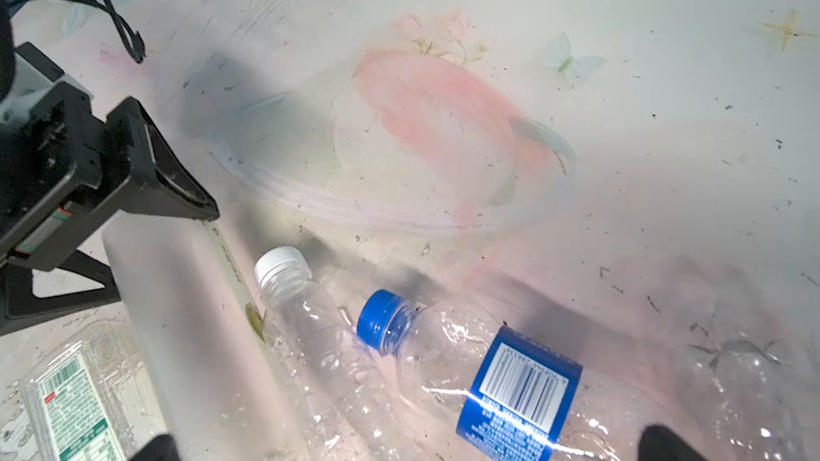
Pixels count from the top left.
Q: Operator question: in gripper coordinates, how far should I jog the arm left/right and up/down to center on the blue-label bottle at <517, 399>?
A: 0.053m right, 0.084m down
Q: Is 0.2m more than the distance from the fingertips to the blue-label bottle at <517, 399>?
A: yep
